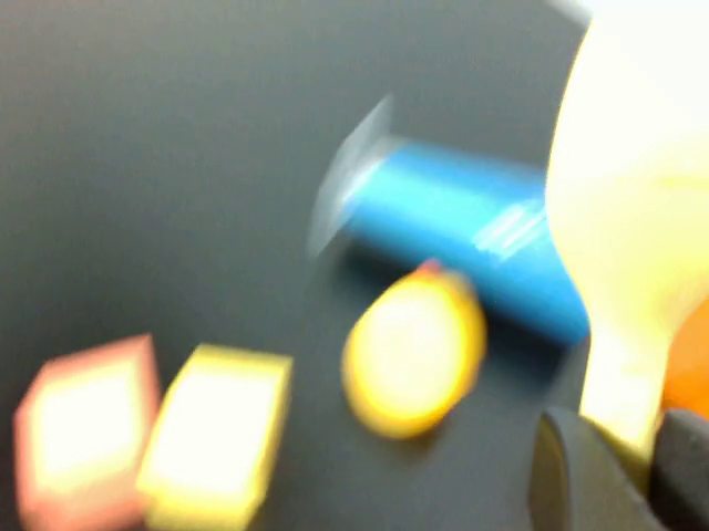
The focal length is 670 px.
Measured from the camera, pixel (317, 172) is 38.1 centimeters away.
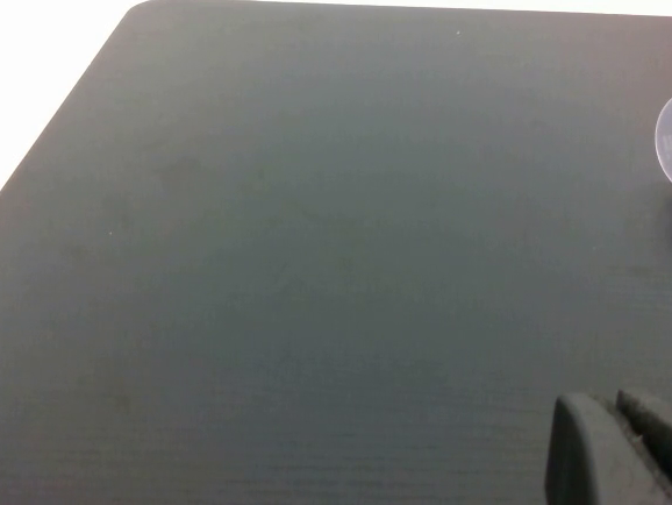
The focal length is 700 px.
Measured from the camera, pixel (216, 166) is 39.4 centimeters away.
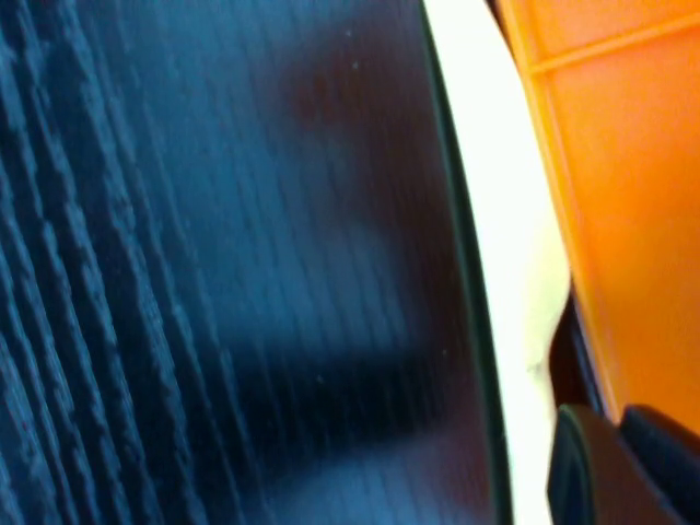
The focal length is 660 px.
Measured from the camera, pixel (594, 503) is 8.6 centimeters away.
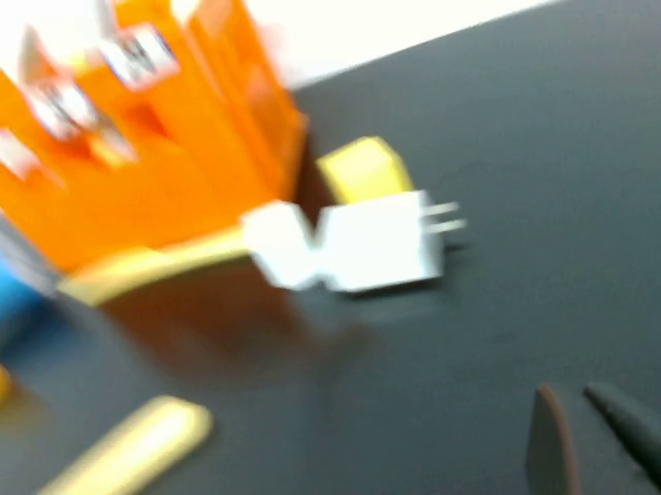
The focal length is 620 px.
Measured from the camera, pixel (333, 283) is 36.5 centimeters away.
